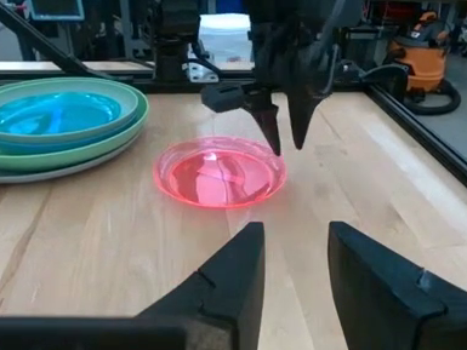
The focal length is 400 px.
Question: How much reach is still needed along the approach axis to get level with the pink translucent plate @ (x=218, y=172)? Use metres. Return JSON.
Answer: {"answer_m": 0.353}

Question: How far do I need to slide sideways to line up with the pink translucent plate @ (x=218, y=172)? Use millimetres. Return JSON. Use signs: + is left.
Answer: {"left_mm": 56}

